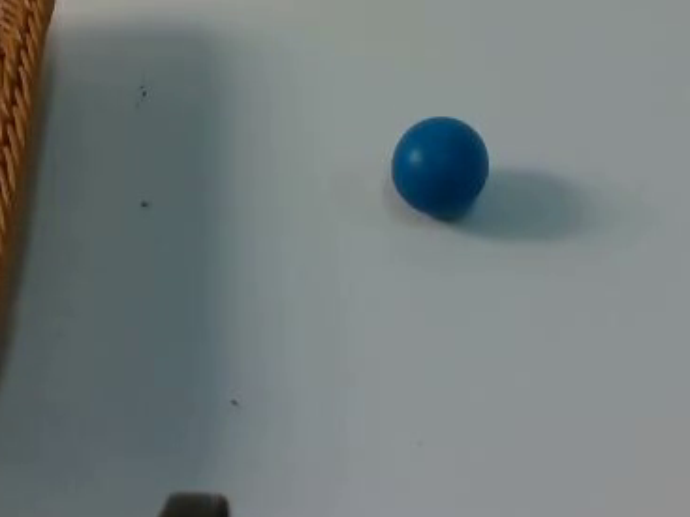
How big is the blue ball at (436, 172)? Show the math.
Real span ≈ 4.3 cm
Opposite edges: (418, 209), (462, 122)
Span in the image = √((462 - 418)² + (209 - 122)²) = 97 px
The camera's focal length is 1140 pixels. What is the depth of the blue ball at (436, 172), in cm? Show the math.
Depth = focal length · real span / span in the image = 1140 · 4.3 / 97 = 50.5 cm
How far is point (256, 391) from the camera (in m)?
0.467
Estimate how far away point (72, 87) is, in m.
0.596
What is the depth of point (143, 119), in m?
0.578
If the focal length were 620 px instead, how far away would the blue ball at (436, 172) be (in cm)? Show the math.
Depth = focal length · real span / span in the image = 620 · 4.3 / 97 = 27.5 cm
